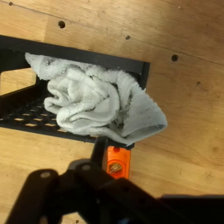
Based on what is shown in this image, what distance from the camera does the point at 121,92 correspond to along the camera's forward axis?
0.635ft

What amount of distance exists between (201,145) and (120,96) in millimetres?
203

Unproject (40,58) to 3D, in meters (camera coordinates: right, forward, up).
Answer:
(-0.071, 0.233, 0.053)

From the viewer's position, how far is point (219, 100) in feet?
1.050

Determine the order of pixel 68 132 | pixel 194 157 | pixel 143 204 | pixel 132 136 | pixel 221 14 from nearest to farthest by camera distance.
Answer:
1. pixel 143 204
2. pixel 132 136
3. pixel 68 132
4. pixel 221 14
5. pixel 194 157

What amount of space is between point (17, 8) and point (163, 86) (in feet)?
0.724

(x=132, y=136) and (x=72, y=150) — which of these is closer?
(x=132, y=136)

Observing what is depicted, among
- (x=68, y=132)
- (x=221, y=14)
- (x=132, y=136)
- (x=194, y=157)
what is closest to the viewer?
(x=132, y=136)

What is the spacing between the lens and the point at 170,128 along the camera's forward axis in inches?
13.26

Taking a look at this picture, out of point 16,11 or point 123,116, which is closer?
point 123,116

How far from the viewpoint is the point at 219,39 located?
29.9 cm

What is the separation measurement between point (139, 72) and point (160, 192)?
0.815ft

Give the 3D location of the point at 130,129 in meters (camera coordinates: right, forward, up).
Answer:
(0.015, 0.188, -0.014)

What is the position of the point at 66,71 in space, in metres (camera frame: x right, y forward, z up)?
(-0.045, 0.230, 0.041)

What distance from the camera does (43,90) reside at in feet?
1.029

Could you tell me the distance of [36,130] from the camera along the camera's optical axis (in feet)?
0.694

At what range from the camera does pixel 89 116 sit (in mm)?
203

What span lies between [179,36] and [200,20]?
0.105ft

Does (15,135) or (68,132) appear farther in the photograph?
(15,135)

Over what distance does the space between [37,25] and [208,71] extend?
24.0 cm

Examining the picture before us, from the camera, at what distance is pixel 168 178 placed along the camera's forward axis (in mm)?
356

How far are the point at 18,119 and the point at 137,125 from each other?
12.0 cm

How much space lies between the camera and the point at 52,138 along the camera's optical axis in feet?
1.157
